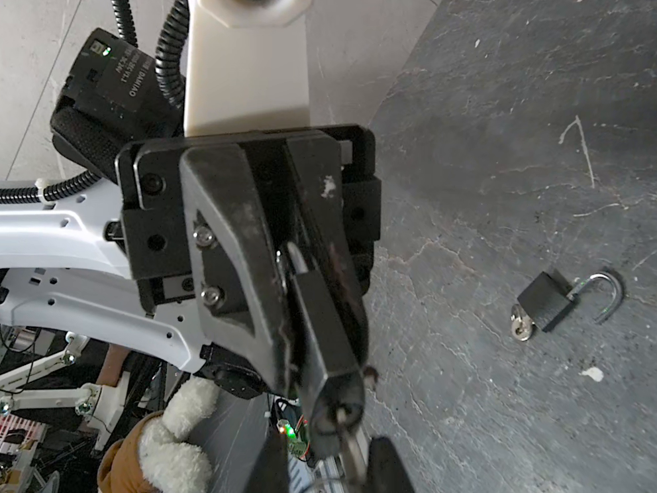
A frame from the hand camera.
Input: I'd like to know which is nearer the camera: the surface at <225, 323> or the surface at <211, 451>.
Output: surface at <225, 323>
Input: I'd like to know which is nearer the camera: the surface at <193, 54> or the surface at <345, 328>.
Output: surface at <345, 328>
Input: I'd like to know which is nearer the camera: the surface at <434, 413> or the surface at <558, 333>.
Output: surface at <558, 333>
